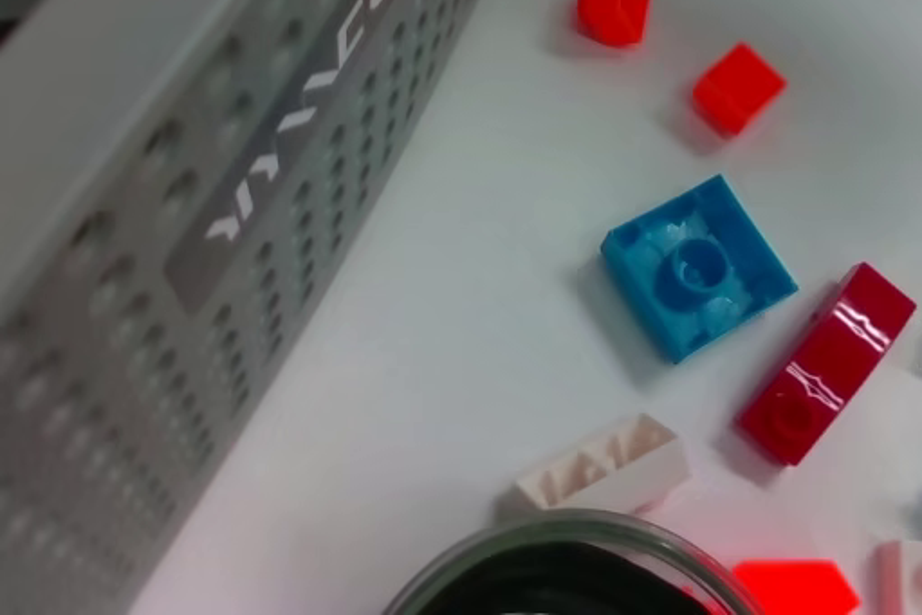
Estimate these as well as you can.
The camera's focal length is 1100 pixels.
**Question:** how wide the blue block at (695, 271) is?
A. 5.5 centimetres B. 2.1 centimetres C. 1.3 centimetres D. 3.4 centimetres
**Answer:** D

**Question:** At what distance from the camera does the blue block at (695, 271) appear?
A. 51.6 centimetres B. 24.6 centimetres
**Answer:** B

